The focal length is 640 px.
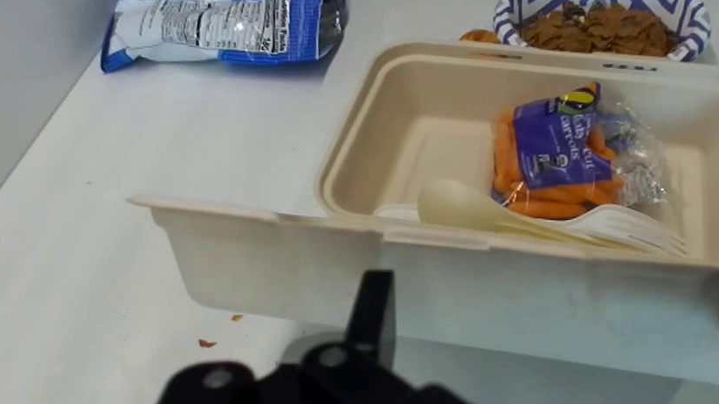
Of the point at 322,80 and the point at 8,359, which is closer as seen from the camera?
the point at 8,359

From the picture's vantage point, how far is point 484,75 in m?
0.356

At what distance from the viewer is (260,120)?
0.467 meters

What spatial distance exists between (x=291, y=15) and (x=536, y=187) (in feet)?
0.835

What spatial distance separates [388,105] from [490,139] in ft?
0.201

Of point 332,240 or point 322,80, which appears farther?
point 322,80

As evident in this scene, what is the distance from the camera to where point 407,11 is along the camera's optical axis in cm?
54.9

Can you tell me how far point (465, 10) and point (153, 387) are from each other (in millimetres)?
380

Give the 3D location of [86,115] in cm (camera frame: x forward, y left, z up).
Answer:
(49.5, 19.3, 6.1)

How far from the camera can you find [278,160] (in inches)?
17.10

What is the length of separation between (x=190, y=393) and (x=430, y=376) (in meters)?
0.220

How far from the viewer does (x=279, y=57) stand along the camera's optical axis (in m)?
0.481

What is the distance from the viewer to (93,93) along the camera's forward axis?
51.3cm

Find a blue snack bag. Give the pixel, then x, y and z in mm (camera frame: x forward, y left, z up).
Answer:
[228,12], at (495, 94, 139)

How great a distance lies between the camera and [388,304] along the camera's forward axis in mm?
139

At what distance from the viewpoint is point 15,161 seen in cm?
45.9

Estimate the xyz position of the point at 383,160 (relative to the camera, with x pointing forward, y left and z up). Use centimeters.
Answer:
(35.2, -1.3, 2.3)

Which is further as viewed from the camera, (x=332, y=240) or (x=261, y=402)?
(x=332, y=240)
